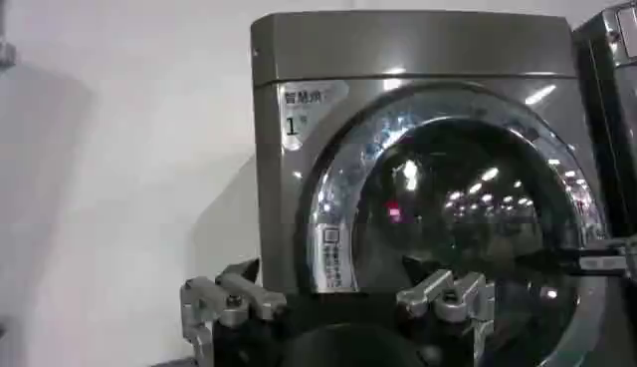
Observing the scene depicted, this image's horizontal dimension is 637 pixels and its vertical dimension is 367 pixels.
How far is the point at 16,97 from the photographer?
119.5 cm

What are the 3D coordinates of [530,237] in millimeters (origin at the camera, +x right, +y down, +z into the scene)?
(390, 93, 604)

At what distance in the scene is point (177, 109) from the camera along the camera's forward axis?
1.259 meters

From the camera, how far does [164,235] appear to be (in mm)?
1161

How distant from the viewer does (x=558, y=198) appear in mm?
592

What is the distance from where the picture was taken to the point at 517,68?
64.6 centimetres

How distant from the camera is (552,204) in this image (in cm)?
59.8

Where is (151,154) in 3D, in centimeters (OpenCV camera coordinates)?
(-62.1, -12.5, 121.2)

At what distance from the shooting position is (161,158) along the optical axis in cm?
121.4

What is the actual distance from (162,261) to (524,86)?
1168mm

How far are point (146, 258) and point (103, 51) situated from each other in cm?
82.4

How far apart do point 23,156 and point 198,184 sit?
0.614 m

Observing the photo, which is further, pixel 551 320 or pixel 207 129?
pixel 207 129

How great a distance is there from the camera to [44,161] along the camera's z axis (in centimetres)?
115.8

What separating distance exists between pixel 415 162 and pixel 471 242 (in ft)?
0.600

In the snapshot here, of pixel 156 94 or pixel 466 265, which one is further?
pixel 156 94

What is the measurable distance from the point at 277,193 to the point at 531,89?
1.774 ft

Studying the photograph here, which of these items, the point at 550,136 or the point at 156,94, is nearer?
the point at 550,136

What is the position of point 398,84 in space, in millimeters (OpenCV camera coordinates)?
(144, -188, 596)

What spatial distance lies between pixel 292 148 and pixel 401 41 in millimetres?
290

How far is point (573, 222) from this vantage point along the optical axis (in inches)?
22.79
